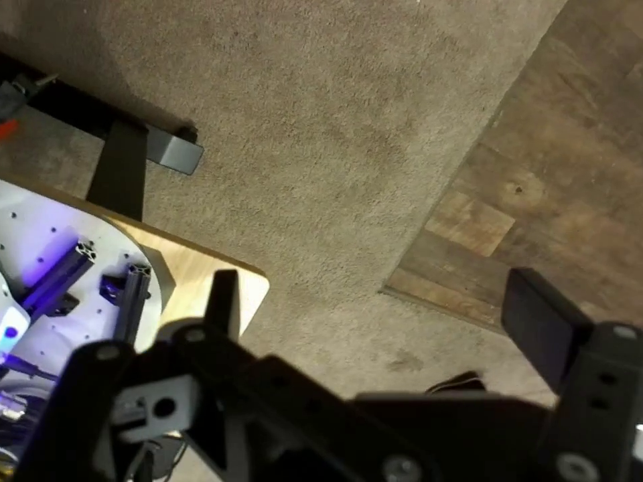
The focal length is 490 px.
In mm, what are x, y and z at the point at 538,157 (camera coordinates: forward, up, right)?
(1638, 268, 692)

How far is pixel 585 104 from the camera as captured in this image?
1.596 metres

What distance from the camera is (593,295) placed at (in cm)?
201.7

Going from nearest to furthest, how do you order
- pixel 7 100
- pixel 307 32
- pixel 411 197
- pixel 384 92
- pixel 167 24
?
pixel 7 100 < pixel 167 24 < pixel 307 32 < pixel 384 92 < pixel 411 197

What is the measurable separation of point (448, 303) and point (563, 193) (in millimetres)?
538

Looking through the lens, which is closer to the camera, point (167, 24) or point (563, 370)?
point (563, 370)

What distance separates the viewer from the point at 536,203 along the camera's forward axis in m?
1.724

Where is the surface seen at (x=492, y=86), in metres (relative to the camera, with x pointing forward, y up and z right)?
(1.479, 0.453, 0.496)

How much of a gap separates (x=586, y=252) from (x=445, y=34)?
3.359 feet

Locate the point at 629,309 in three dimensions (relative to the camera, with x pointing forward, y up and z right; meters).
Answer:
(2.114, -0.281, 1.255)

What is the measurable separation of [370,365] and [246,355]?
1.859 metres

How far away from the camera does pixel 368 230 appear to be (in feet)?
5.231

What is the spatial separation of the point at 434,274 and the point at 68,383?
67.68 inches

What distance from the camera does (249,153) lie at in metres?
1.365

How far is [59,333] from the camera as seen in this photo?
0.568 m

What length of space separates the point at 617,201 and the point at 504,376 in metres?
0.820

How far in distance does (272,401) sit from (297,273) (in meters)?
1.516

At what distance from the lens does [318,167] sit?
1.444 meters

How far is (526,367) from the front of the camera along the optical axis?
2.132 metres

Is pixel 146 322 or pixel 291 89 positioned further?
pixel 291 89

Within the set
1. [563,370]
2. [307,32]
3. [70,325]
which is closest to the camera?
[563,370]

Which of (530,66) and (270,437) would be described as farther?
(530,66)

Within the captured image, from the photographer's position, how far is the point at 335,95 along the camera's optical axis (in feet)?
4.460
